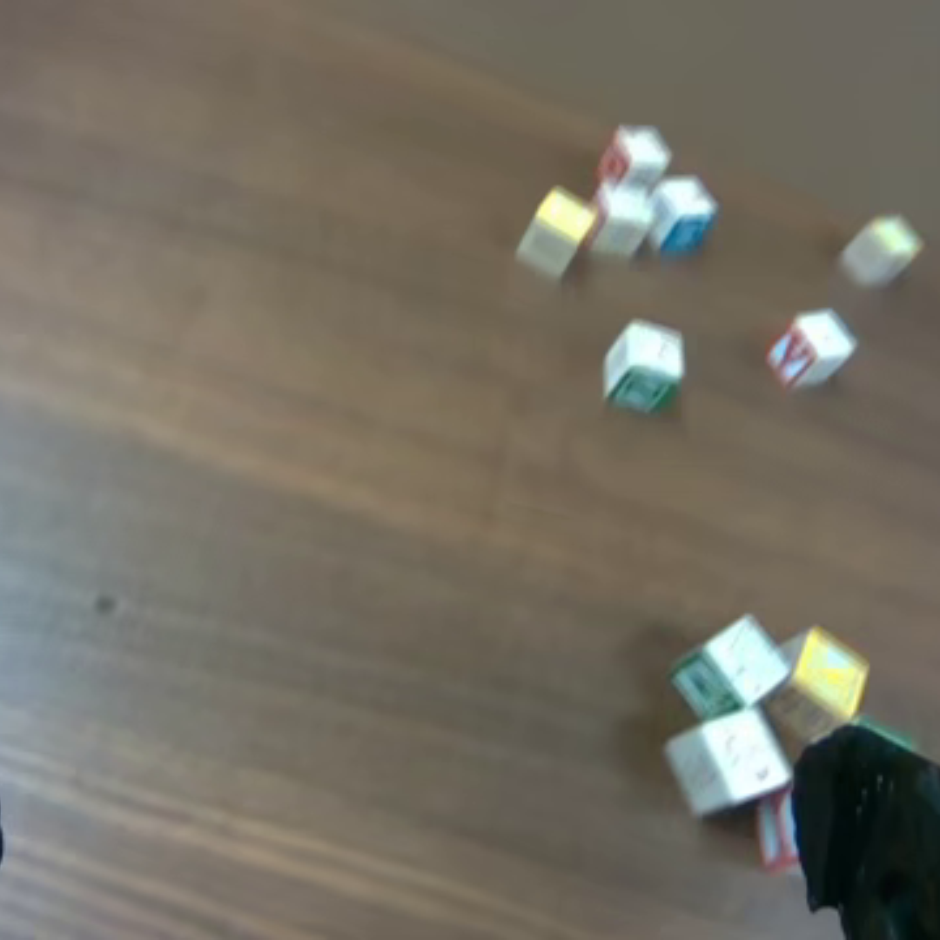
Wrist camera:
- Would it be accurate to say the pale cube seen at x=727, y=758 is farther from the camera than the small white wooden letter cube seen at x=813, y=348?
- No.
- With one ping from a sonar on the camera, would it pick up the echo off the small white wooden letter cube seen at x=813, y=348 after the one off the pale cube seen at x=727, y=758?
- Yes.
